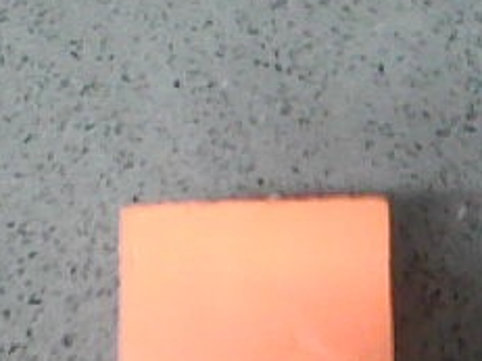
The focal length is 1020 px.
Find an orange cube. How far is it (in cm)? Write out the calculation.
Pixel: (257, 307)
Edges: (118, 355), (392, 345)
Size in the image = √((392 − 118)² + (355 − 345)²) = 274 px
Physical size ≈ 5.8 cm
Depth = focal length × physical size ÷ size in the image = 1020 × 5.8 ÷ 274 = 21.6 cm
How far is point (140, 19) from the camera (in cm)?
30.6
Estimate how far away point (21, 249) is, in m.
0.283
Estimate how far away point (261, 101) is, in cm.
30.0
